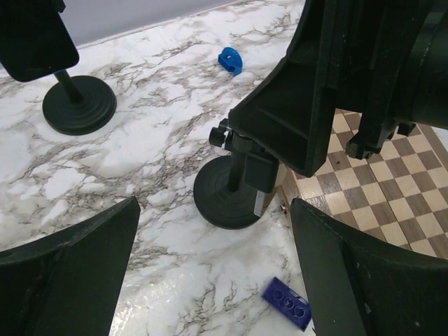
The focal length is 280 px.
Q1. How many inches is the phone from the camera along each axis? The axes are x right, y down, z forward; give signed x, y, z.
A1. (-7.6, -5.0, 11.0)

